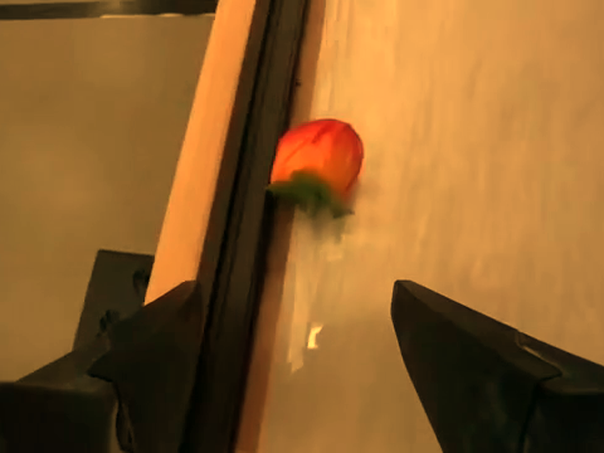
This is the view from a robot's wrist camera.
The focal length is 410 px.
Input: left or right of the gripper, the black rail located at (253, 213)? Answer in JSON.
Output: {"value": "left"}
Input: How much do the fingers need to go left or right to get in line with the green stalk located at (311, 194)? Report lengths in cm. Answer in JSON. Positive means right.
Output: {"right_cm": 0.8}
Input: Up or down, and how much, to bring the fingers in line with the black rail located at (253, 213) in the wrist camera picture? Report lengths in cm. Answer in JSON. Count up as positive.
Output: {"up_cm": 1.3}
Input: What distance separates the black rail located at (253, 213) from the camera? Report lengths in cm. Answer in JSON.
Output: {"value_cm": 14.0}
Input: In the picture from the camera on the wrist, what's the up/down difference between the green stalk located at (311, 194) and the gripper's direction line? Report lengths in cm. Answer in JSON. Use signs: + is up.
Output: {"up_cm": 1.9}
